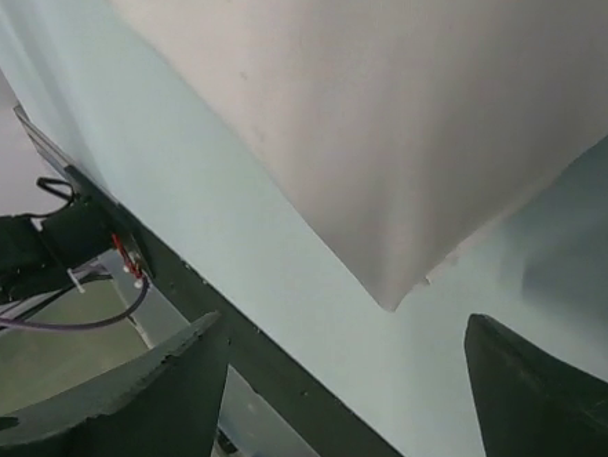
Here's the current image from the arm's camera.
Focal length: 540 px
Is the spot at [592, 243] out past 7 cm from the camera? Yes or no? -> yes
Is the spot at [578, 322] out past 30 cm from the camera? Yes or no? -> no
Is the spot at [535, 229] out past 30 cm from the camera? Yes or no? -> no
